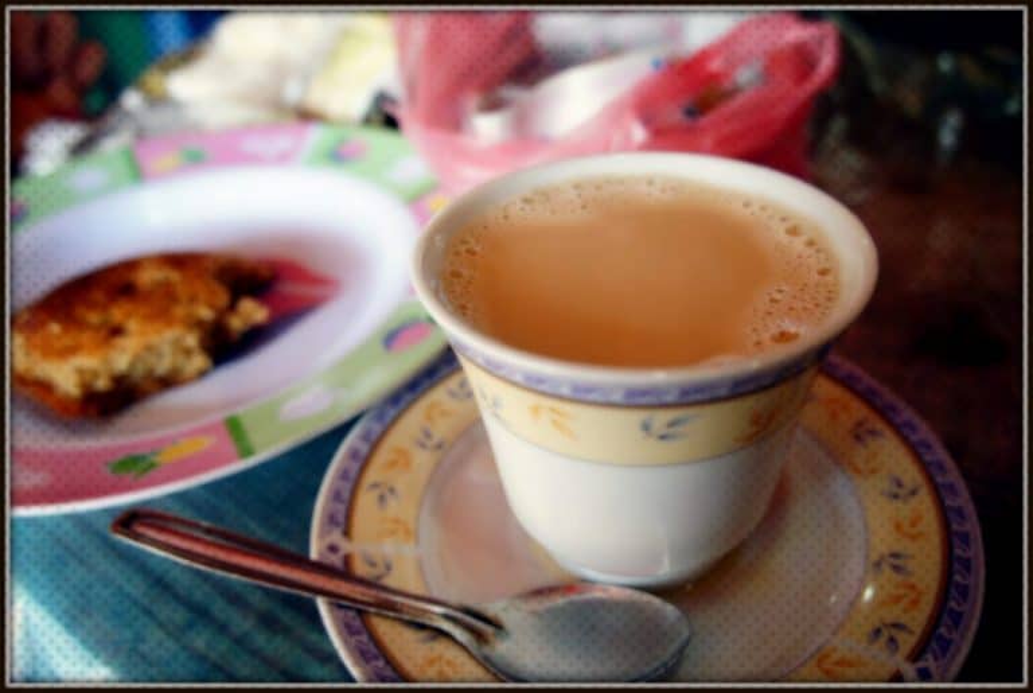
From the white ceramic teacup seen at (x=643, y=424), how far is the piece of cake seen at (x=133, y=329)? Around 6.9 inches, point to point.
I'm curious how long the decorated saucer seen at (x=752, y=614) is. Looks like 5.7 inches.
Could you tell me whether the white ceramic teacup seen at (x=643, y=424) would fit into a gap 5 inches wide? Yes.
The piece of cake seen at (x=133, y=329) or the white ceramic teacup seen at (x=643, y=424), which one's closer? The white ceramic teacup is nearer.
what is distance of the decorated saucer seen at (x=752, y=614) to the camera Roughly 9.5 inches.
